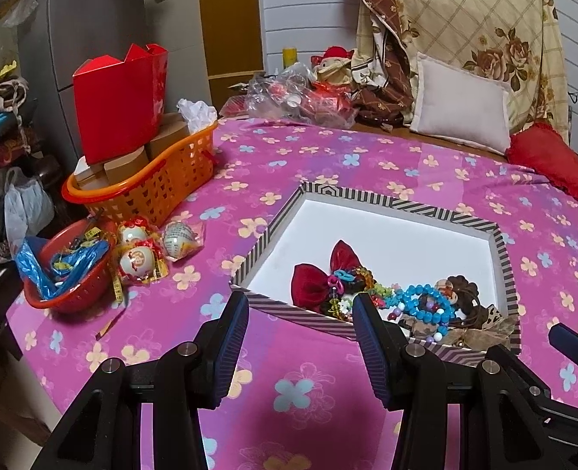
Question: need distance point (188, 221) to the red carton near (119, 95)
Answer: 24 cm.

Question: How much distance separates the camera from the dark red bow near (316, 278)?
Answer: 28 cm.

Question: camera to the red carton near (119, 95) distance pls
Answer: 30 cm.

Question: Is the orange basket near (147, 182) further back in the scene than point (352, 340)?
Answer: Yes.

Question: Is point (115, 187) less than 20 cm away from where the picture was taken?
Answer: No.

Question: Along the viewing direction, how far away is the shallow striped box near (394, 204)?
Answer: 38 cm.

